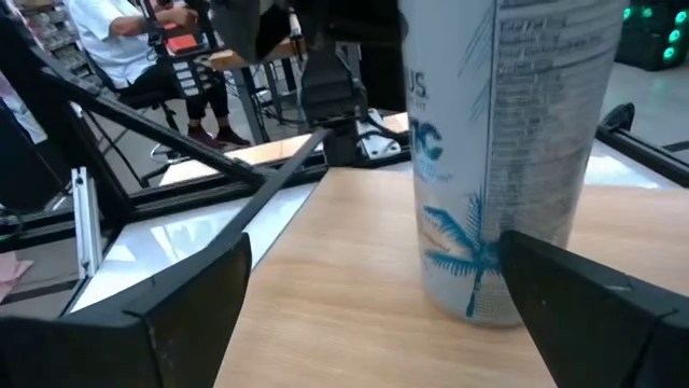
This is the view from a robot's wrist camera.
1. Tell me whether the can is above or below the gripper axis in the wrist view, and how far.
up by 2.2 inches
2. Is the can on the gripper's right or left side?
right
